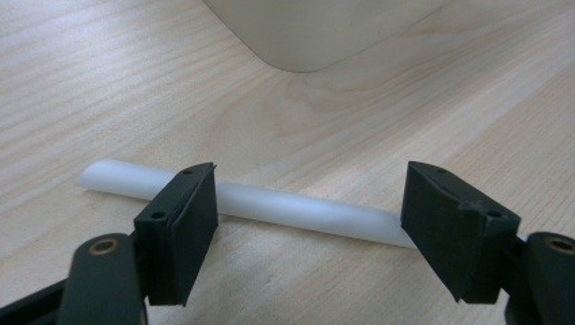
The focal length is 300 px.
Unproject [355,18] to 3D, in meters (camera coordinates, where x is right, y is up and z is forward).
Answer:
(0.031, 0.066, 0.133)

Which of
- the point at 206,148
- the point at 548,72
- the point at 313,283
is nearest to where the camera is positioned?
the point at 313,283

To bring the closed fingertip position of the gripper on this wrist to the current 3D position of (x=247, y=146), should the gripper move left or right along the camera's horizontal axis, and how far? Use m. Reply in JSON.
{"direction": "left", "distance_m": 0.027}

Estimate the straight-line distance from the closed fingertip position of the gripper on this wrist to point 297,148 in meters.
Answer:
0.023

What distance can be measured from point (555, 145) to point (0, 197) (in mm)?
245

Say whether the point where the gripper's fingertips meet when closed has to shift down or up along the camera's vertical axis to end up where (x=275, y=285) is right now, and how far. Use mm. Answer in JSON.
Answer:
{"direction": "down", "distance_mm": 36}

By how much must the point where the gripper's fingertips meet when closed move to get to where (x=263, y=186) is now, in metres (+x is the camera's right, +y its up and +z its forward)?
(-0.019, -0.002, 0.007)

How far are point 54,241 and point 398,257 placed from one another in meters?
0.126

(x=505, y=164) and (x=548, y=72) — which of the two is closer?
(x=505, y=164)

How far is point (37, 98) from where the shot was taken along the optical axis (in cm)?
13.1

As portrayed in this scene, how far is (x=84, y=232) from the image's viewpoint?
10.7 cm

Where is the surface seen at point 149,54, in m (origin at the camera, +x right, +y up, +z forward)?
(-0.070, 0.055, 0.149)

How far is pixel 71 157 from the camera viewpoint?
0.391ft

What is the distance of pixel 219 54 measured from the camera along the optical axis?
0.153 meters

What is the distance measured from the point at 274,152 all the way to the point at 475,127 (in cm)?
10.2

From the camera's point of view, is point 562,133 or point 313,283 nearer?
point 313,283

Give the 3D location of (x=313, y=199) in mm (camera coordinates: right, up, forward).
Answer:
(10, -14, 113)

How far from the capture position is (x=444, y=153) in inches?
5.38

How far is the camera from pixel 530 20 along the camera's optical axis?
19.4 centimetres

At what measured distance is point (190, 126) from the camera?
0.131 meters

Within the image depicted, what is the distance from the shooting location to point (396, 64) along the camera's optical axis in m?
0.162

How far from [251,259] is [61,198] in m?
0.076

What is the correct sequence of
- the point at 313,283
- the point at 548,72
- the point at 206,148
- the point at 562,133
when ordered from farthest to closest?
the point at 548,72 > the point at 562,133 > the point at 206,148 > the point at 313,283

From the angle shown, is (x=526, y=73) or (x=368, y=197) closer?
(x=368, y=197)

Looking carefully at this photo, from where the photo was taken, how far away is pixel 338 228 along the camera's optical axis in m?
0.110
